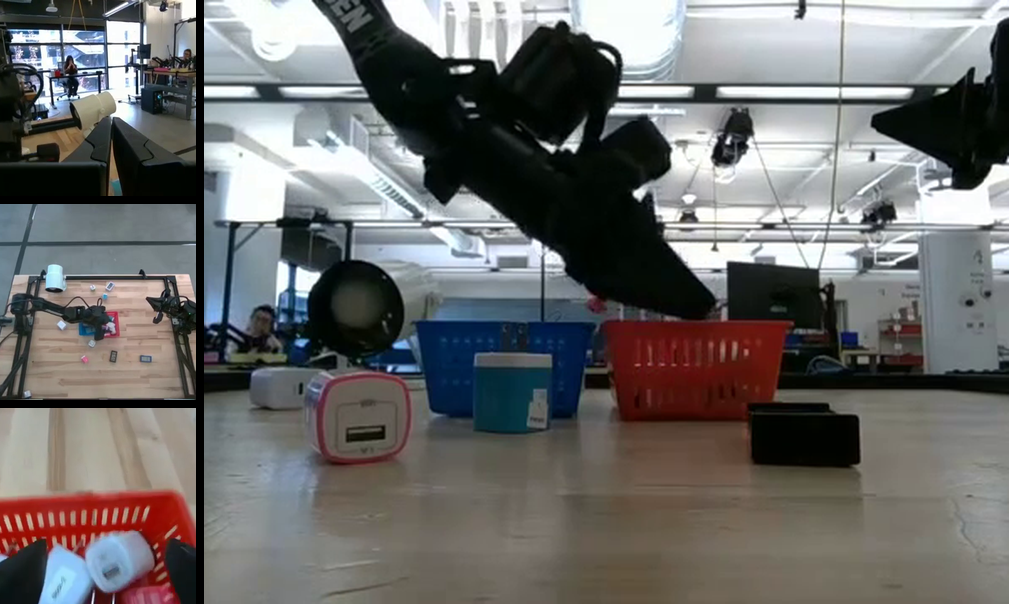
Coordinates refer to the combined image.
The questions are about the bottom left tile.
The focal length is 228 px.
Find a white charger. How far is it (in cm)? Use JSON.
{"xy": [119, 561], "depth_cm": 12.9}
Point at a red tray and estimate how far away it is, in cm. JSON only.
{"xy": [71, 520], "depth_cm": 15.3}
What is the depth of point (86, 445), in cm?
25.1
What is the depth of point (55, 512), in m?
0.142
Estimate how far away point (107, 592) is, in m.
0.133
